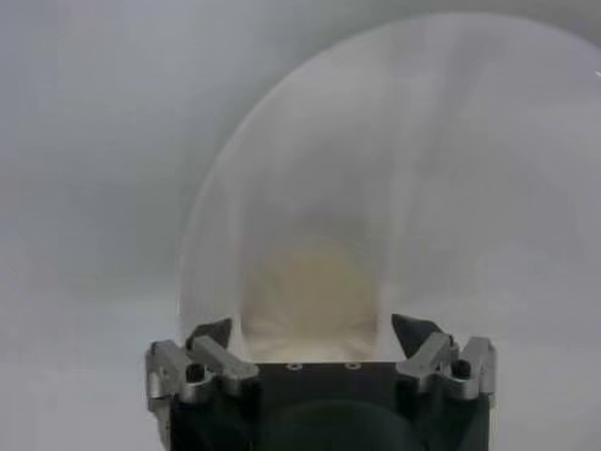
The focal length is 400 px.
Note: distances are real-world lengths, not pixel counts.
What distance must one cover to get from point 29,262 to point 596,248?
339mm

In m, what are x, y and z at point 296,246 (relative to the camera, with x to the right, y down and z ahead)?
(-0.002, 0.013, 0.236)

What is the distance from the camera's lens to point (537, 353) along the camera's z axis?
9.70 inches

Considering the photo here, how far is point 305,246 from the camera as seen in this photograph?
23.6cm

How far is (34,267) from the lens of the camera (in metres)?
0.236

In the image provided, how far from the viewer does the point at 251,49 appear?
23.1 centimetres

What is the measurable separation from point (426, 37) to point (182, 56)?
0.136 meters

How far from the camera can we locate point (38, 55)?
22.7 centimetres

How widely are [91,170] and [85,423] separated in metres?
0.155

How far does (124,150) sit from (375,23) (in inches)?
6.37

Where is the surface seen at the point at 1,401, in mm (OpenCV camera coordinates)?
(-184, 108, 241)

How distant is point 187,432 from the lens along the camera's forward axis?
5.18 inches

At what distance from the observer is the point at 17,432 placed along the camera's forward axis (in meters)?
0.243

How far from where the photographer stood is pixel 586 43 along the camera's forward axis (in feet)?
0.730

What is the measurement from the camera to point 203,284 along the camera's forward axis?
23.3 cm

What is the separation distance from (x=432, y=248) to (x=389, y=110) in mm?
84

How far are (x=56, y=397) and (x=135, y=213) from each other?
4.91 inches

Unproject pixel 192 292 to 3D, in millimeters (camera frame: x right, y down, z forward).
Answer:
(-63, 39, 232)
